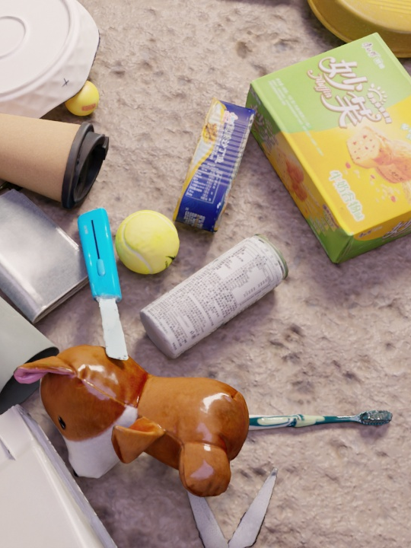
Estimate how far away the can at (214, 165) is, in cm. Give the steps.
Edges: (235, 105), (193, 227)
Actual span across the view ≈ 13.7 cm
Span in pixels = sqrt((235 - 193)^2 + (227 - 105)^2) = 129 px
Focal length ≈ 700 px
Depth = focal length * actual span / span in pixels = 700 * 13.7 / 129 = 74.3 cm
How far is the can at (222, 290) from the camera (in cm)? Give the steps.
Edges: (150, 339), (277, 251)
Actual span across the view ≈ 15.3 cm
Span in pixels = sqrt((277 - 150)^2 + (339 - 251)^2) = 155 px
Depth = focal length * actual span / span in pixels = 700 * 15.3 / 155 = 69.1 cm
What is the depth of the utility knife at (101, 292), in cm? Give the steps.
Edges: (90, 210), (121, 360)
Actual span across the view ≈ 14.8 cm
Span in pixels = sqrt((121 - 90)^2 + (360 - 210)^2) = 153 px
Depth = focal length * actual span / span in pixels = 700 * 14.8 / 153 = 67.7 cm
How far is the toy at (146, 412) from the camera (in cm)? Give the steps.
Edges: (14, 373), (245, 440)
Actual span across the view ≈ 21.1 cm
Span in pixels = sqrt((245 - 14)^2 + (440 - 373)^2) = 241 px
Depth = focal length * actual span / span in pixels = 700 * 21.1 / 241 = 61.3 cm
